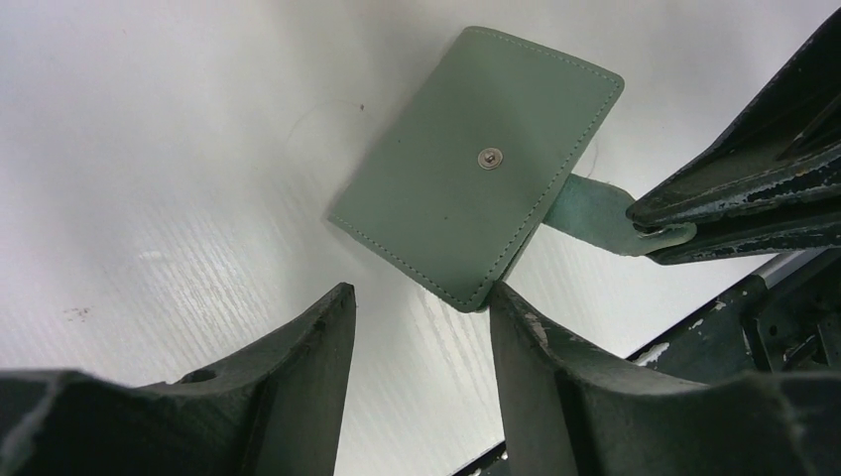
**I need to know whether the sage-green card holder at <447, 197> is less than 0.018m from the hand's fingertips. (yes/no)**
No

